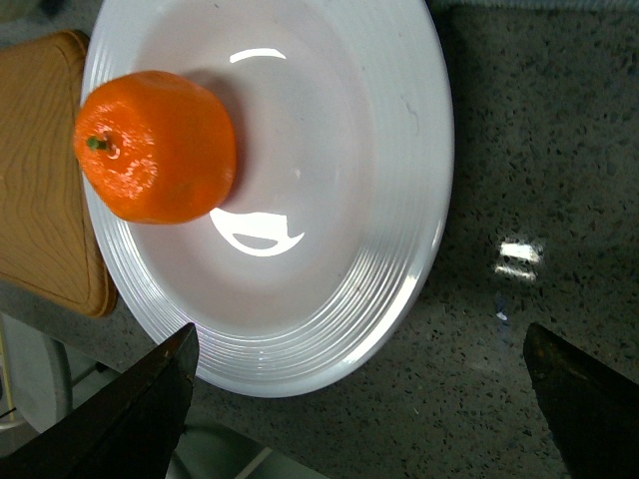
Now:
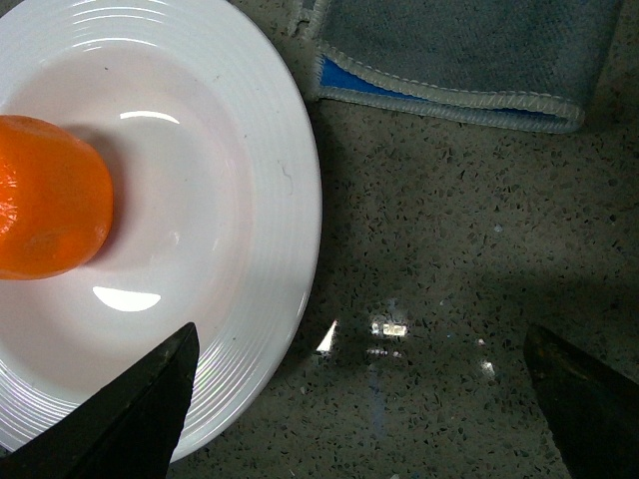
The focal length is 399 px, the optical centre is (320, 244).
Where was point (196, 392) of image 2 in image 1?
[322, 335]
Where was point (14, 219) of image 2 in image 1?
[155, 174]
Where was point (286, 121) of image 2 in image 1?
[410, 46]
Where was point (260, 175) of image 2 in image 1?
[381, 113]
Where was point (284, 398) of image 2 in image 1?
[408, 342]
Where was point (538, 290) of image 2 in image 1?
out of view
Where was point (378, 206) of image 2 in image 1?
[523, 137]
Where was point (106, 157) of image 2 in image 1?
[226, 100]
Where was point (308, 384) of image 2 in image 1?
[433, 331]
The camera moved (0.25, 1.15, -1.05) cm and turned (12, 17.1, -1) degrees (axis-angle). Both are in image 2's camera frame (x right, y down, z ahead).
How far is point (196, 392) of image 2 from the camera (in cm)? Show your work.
In image 1: (322, 335)
Lens distortion: small
With the camera's turn undone = (322, 335) rotated by (-12, -17.1, 1) degrees = (192, 435)
Shift in y = 435 - 392 = 43 px
Pixels from centre = 435 - 244 = 191 px
Depth = (focal length * move down - pixels from centre * move ahead) / shift = (399 * 1.15 - 191 * (-1.05)) / 43 = (458.85 - (-200.55)) / 43 = 659.4 / 43 = 15.3 cm
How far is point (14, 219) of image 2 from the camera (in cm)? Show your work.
In image 1: (155, 174)
Lens distortion: small
With the camera's turn undone = (155, 174) rotated by (-12, -17.1, 1) degrees = (-4, 249)
Shift in y = 249 - 219 = 30 px
Pixels from centre = 249 - 244 = 5 px
Depth = (focal length * move down - pixels from centre * move ahead) / shift = (399 * 1.15 - 5 * (-1.05)) / 30 = (458.85 - (-5.25)) / 30 = 464.1 / 30 = 15.5 cm
